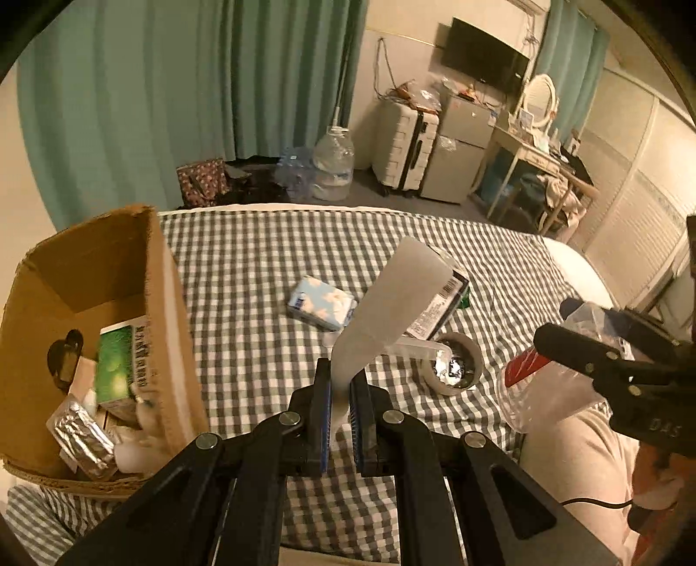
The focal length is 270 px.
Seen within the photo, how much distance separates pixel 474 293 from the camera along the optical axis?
404 mm

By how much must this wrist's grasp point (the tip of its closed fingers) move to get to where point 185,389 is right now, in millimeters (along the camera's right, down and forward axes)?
(-128, 42, 60)

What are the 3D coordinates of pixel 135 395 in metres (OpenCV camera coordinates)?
(-0.175, 0.084, 0.171)

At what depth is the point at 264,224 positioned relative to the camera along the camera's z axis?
0.408 metres

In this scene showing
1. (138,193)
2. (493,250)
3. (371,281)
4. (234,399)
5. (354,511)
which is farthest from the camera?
(138,193)

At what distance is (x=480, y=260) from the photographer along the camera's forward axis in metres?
0.456

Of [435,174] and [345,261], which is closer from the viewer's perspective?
[345,261]

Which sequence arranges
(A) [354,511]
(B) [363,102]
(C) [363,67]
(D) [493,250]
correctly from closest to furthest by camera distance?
(A) [354,511] < (D) [493,250] < (C) [363,67] < (B) [363,102]

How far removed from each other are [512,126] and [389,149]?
3.300ft

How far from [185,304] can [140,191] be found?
737 millimetres

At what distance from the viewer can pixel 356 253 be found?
410 mm

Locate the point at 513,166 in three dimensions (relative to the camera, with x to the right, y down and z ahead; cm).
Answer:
(120.6, -89.4, 137.9)

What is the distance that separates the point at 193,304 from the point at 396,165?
1528 millimetres

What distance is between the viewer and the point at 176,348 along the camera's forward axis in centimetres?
19.6

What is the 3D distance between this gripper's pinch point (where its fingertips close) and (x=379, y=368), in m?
0.191

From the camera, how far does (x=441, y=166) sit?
1.478 m

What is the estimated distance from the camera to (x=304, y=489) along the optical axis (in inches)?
8.54

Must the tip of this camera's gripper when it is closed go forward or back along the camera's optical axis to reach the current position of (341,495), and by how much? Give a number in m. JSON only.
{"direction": "forward", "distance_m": 0.086}

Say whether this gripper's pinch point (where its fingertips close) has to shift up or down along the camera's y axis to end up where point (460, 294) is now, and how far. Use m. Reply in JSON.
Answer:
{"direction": "up", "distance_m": 0.038}

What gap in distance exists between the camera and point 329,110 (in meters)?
1.523

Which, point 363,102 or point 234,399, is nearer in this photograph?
point 234,399

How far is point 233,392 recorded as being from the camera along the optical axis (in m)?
0.266

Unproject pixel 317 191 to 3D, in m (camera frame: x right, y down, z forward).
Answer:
(-0.117, -0.619, 1.472)

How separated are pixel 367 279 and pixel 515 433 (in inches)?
12.17

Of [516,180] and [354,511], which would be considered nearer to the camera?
[354,511]

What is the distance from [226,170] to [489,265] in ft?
5.153

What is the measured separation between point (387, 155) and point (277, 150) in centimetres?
82.5
